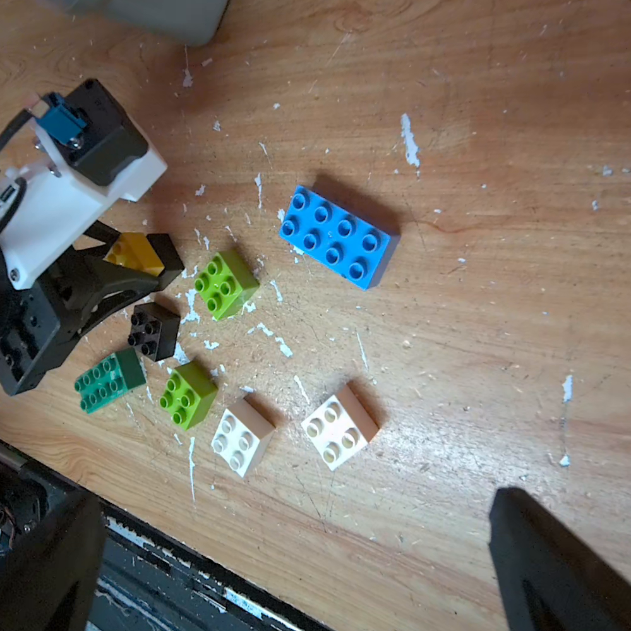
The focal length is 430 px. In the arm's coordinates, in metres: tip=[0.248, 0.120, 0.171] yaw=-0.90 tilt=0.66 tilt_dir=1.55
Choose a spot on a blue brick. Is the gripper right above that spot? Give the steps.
Blue brick: pixel (330, 234)
Spot straight below the gripper: (448, 355)
Error right in the picture ≈ -0.061 m
Error up in the picture ≈ 0.060 m
Picture right, in the arm's axes = (cos(yaw), sin(yaw)) = (cos(-0.90), sin(-0.90)) = (0.622, -0.783)
Picture up, in the arm's axes = (-sin(yaw), cos(yaw)) = (0.783, 0.622)
Move = error right × picture right + error up × picture up = -0.061 × (0.622, -0.783) + 0.060 × (0.783, 0.622) = (0.009, 0.085) m
New position = tip + move = (0.248, 0.120) + (0.009, 0.085) = (0.257, 0.205) m
Length of the move = √(0.009² + 0.085²) = 0.085 m
Lined up (within 0.02 m)? 0.085 ≥ 0.02, so no
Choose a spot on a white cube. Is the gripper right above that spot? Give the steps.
White cube: pixel (338, 429)
Spot straight below the gripper: (448, 355)
Error right in the picture ≈ -0.056 m
Error up in the picture ≈ -0.045 m
Picture right, in the arm's axes = (cos(yaw), sin(yaw)) = (cos(-0.90), sin(-0.90)) = (0.622, -0.783)
Picture up, in the arm's axes = (-sin(yaw), cos(yaw)) = (0.783, 0.622)
Move = error right × picture right + error up × picture up = -0.056 × (0.622, -0.783) + (-0.045) × (0.783, 0.622) = (-0.070, 0.016) m
New position = tip + move = (0.248, 0.120) + (-0.070, 0.016) = (0.178, 0.136) m
Length of the move = √((-0.070)² + 0.016²) = 0.072 m
Lined up (within 0.02 m)? 0.072 ≥ 0.02, so no
